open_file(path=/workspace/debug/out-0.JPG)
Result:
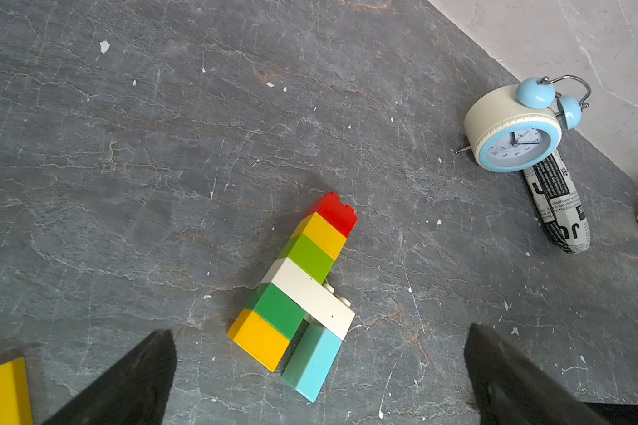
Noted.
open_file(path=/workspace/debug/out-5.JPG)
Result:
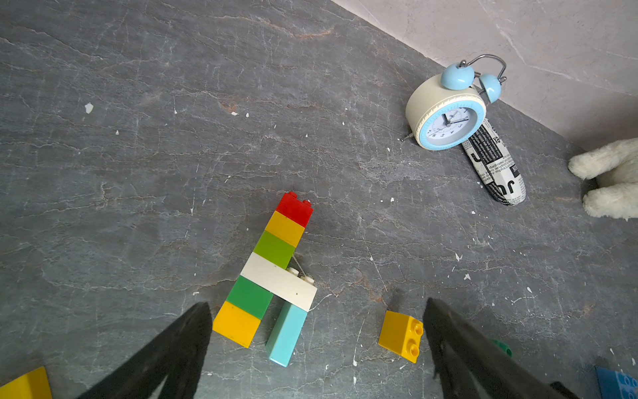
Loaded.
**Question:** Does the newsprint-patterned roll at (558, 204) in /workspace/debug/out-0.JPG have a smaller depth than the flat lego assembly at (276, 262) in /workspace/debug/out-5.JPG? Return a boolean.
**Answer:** false

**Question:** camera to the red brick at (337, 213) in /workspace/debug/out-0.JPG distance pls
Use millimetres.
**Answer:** 239 mm

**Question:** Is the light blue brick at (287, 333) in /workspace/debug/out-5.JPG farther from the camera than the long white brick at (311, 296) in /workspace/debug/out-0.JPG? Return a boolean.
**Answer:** false

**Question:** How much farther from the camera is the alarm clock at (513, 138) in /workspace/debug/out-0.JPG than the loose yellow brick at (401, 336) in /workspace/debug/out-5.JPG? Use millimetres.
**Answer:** 125 mm

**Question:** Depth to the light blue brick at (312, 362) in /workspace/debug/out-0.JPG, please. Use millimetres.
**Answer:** 198 mm

